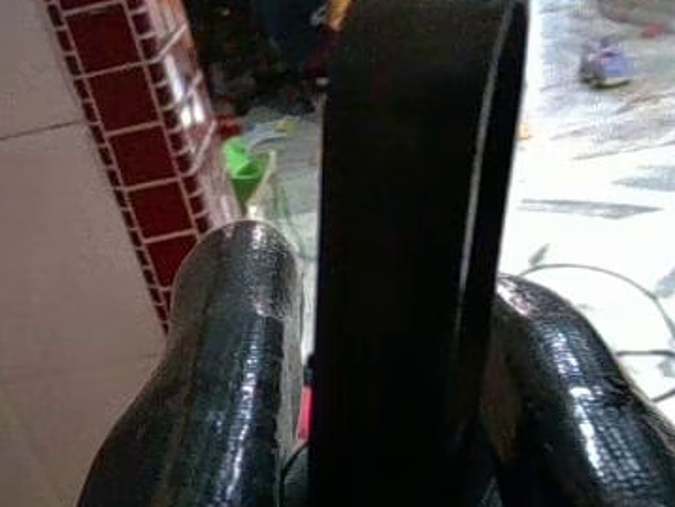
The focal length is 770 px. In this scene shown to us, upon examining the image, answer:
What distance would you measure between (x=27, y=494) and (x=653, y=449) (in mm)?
896

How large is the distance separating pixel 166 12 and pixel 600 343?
2.144 feet

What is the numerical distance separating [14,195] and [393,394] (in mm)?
669

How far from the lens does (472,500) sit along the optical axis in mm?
68

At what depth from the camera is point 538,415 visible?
6.4 centimetres

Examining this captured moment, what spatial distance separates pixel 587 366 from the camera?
0.221ft

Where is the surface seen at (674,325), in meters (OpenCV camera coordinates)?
(0.612, 0.130, 1.408)

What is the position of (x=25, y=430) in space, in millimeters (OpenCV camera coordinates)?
(-327, 185, 796)

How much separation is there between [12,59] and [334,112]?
0.620m

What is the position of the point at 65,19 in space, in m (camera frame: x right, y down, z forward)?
(-0.212, -0.182, 0.585)

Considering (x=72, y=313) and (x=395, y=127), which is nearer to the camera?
(x=395, y=127)

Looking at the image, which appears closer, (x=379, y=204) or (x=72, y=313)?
(x=379, y=204)

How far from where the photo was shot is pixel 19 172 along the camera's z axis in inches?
25.62

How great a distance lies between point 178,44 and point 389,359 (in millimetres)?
682

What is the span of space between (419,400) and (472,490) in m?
0.012

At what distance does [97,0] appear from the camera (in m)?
0.577

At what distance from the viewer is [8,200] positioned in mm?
665

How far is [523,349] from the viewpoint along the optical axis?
0.069 m

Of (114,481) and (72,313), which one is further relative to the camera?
(72,313)

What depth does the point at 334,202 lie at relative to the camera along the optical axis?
61 mm

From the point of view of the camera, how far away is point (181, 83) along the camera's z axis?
666 millimetres
